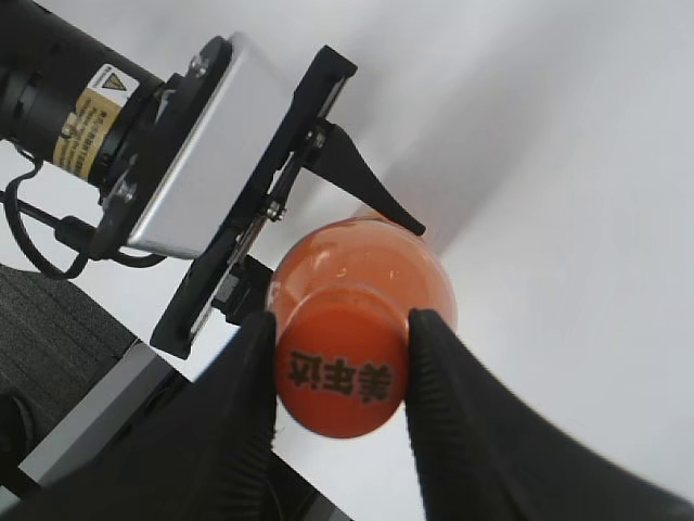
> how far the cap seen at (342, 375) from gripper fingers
about 0.6 inches
